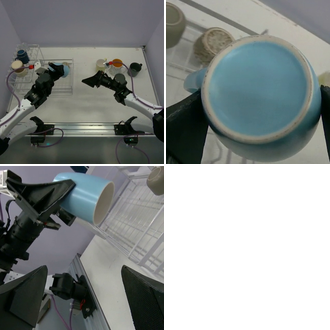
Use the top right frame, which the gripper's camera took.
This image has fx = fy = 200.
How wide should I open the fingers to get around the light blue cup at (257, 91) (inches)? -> about 2.3 in
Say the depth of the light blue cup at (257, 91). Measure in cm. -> about 9.9 cm
